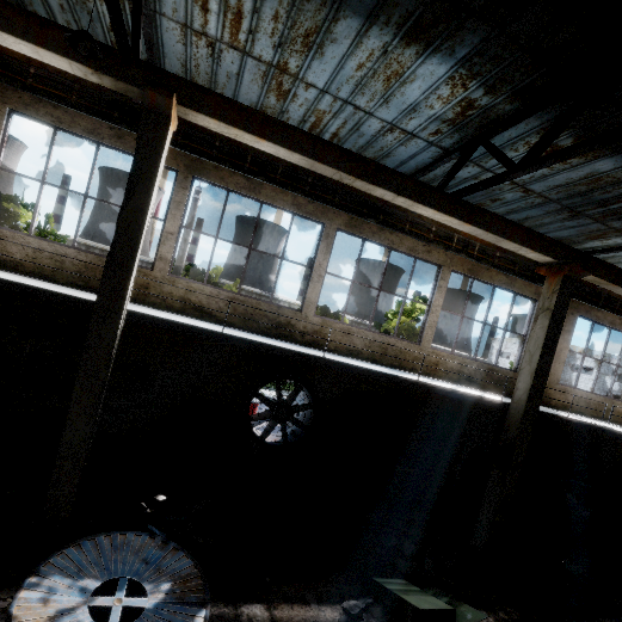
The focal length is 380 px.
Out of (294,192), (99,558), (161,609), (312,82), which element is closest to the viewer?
(161,609)

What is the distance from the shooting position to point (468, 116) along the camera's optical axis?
26.7 feet

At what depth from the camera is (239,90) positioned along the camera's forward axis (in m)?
9.25

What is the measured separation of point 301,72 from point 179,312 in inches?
241

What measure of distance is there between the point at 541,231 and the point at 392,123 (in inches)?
268

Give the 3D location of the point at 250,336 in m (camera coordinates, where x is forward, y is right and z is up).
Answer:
(9.04, -1.46, -0.63)

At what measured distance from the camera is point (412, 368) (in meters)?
12.1

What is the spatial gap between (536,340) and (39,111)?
517 inches

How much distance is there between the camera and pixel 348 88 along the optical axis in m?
8.25

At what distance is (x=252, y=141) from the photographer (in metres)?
7.61

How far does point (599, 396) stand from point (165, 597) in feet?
54.2

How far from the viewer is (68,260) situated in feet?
30.0

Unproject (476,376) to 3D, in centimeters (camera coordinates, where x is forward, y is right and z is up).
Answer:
(1292, 560, -227)

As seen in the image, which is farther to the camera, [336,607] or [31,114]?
[31,114]

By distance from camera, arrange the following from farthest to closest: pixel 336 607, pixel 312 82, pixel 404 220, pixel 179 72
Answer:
pixel 404 220 > pixel 179 72 > pixel 312 82 > pixel 336 607

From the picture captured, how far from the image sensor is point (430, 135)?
29.9 feet

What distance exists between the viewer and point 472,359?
508 inches

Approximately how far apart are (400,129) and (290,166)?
3.05 m

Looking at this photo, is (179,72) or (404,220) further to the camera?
(404,220)

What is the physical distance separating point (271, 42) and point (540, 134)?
5600 mm

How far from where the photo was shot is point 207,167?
33.0 ft

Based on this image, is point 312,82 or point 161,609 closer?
point 161,609

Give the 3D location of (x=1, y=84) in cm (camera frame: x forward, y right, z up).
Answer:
(867, -684, 497)
